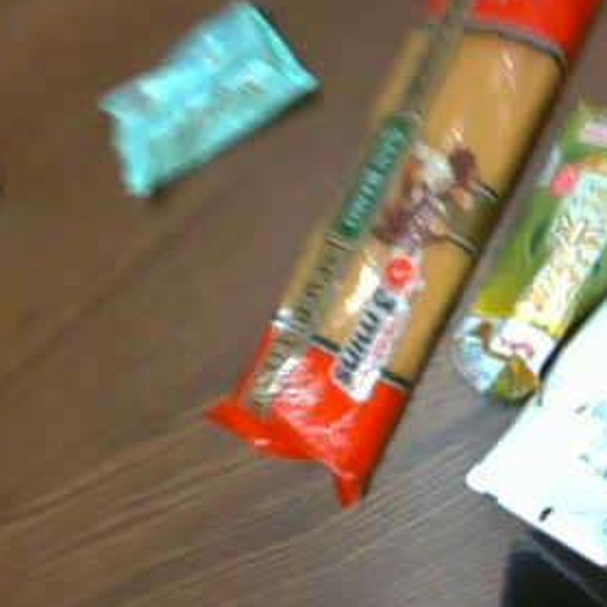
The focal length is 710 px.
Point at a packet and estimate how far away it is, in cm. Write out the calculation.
Position in the image: (231, 79)
Edges: (117, 153), (282, 39)
Size in the image = √((282 - 117)² + (153 - 39)²) = 201 px
Actual size ≈ 12.8 cm
Depth = focal length · actual size / size in the image = 710 · 12.8 / 201 = 45.2 cm
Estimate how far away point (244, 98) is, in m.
0.434
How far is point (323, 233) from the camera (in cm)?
38.7
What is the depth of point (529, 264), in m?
0.321
